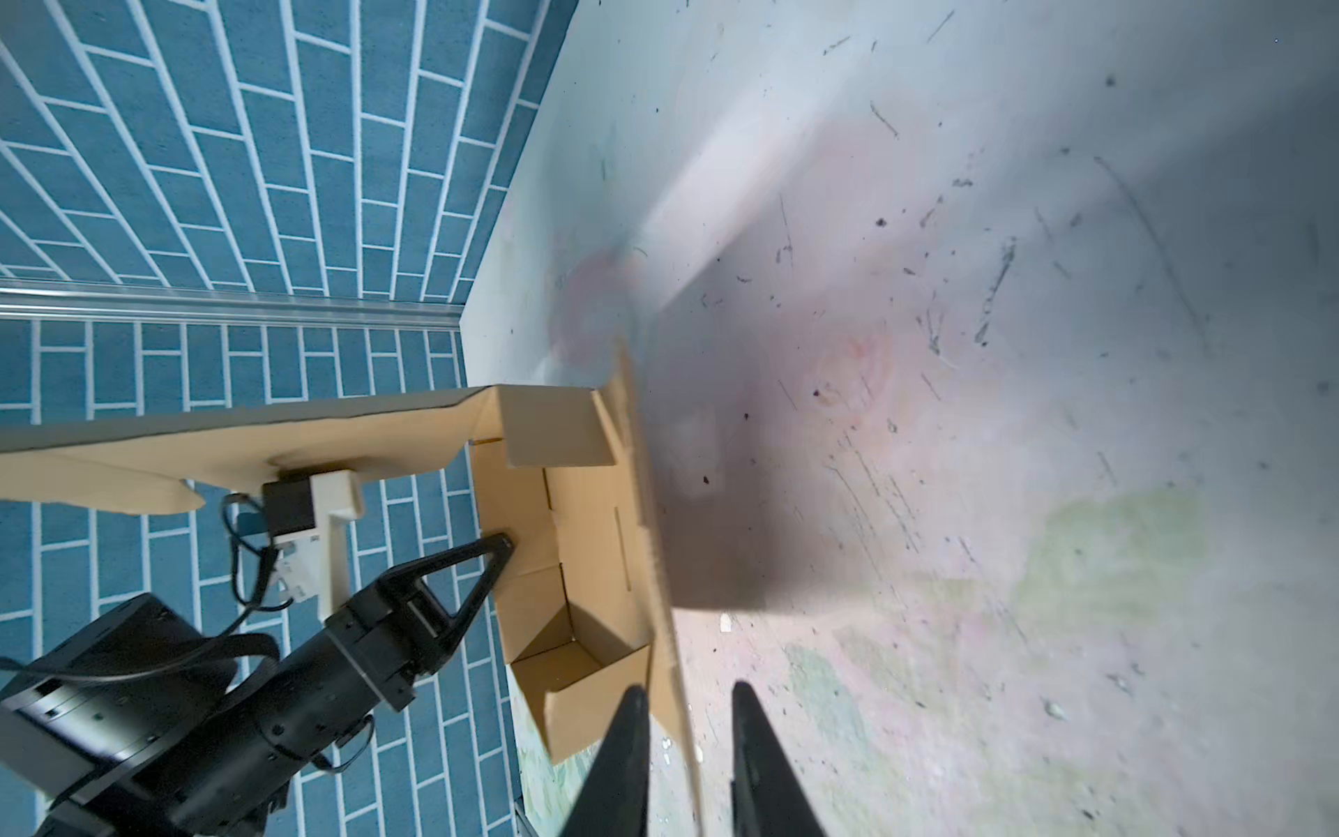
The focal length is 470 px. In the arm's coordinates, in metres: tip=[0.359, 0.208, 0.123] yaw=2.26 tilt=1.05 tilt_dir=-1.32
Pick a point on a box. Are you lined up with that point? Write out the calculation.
Box: at (555, 440)
Going straight down, the gripper lands at: (957, 587)
Offset right in the picture ≈ -0.134 m
Offset up in the picture ≈ 0.038 m
Picture right, in the arm's axes = (cos(yaw), sin(yaw)) = (cos(2.26), sin(2.26)) = (-0.636, 0.772)
Picture up, in the arm's axes = (-sin(yaw), cos(yaw)) = (-0.772, -0.636)
Move = offset right × picture right + offset up × picture up = -0.134 × (-0.636, 0.772) + 0.038 × (-0.772, -0.636) = (0.056, -0.128) m
New position = tip + move = (0.359, 0.208) + (0.056, -0.128) = (0.415, 0.080) m
Distance to move = √(0.056² + (-0.128)²) = 0.140 m
Lined up (within 0.02 m)? 0.140 ≥ 0.02, so no
